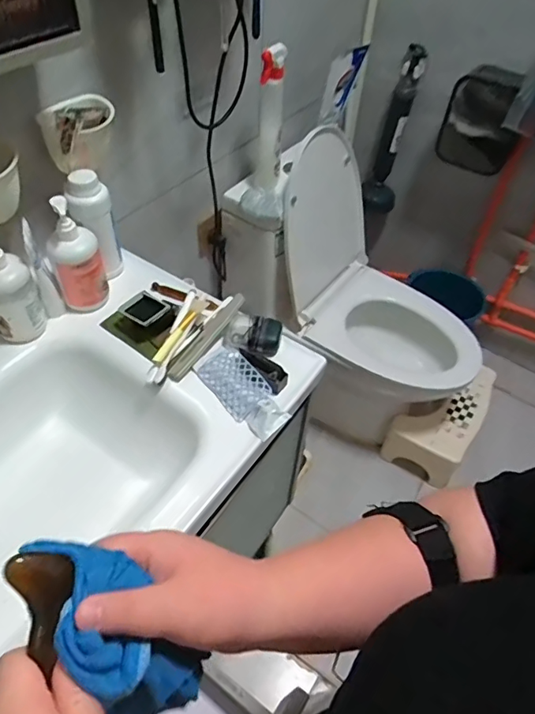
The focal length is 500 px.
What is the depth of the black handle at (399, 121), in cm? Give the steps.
Edge pixels: (420, 45), (374, 182)
True size ≈ 42.2 cm
Size in pixels = √((420 - 374)² + (182 - 45)²) = 145 px
Depth = focal length · true size / size in pixels = 500 · 42.2 / 145 = 145.5 cm
